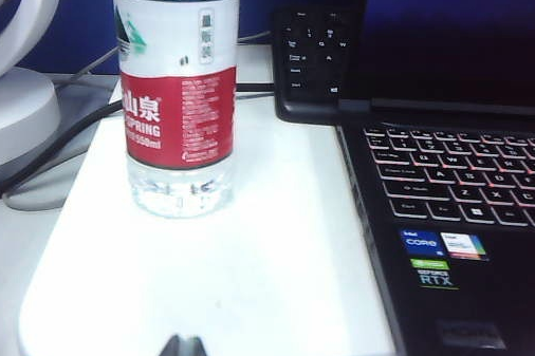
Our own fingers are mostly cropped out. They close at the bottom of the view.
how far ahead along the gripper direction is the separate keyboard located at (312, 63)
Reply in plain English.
The remaining forward travel before the fingers are even with the separate keyboard located at (312, 63) is 34.8 cm.
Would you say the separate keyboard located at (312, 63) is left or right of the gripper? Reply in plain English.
Relative to the gripper, the separate keyboard located at (312, 63) is on the right.
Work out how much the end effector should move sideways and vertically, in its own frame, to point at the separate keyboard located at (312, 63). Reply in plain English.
The alignment correction needed for the separate keyboard located at (312, 63) in the end effector's frame is 7.8 cm to the right and 6.2 cm down.
